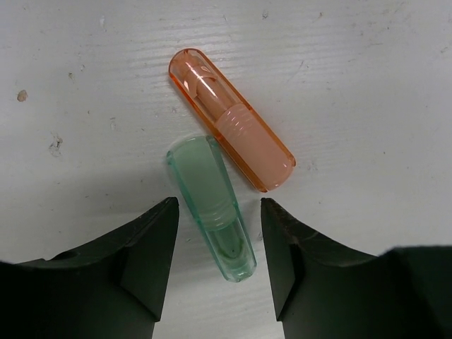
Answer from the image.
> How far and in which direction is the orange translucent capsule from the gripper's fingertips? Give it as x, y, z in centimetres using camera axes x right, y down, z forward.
[2.6, -2.2, -0.5]
